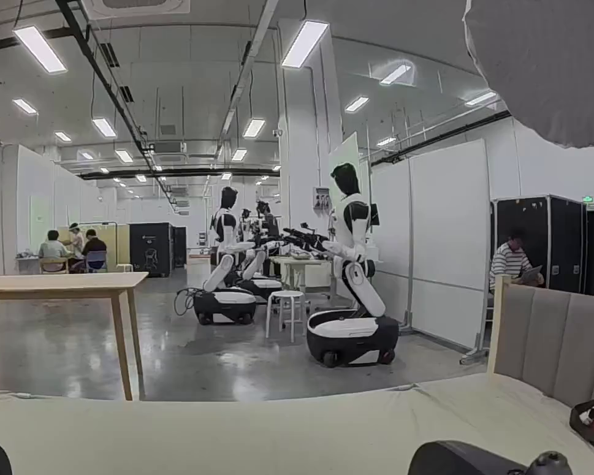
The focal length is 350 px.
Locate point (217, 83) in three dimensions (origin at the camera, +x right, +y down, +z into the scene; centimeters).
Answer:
(-175.0, -380.8, 788.3)

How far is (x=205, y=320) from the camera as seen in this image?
145.60 inches

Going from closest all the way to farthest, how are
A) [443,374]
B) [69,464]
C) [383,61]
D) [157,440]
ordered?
[69,464], [157,440], [443,374], [383,61]

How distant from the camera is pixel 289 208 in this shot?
6142mm

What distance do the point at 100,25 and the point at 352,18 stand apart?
15.138 feet

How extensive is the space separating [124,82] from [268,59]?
3.514 metres

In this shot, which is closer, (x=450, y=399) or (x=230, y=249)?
(x=450, y=399)

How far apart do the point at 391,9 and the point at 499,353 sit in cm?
620.1

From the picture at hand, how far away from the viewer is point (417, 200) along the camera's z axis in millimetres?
3481

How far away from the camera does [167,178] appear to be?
26.124 feet

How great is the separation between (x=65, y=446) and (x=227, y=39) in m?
7.290

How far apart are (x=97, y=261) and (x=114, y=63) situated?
4.416 metres

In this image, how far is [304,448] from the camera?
0.751m

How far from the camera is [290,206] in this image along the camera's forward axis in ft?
20.154

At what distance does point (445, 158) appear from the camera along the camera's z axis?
3086mm

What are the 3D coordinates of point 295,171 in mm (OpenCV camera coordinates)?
(2, -1172, 6177)

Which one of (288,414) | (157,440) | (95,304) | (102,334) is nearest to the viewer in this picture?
(157,440)

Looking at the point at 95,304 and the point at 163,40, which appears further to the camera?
the point at 163,40

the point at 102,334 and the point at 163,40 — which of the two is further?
the point at 163,40

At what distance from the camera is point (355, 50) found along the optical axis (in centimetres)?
697.3

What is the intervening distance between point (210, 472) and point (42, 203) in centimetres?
774.4

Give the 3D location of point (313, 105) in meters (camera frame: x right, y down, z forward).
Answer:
(0.382, -2.421, 6.235)

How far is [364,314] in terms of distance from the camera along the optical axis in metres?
2.799
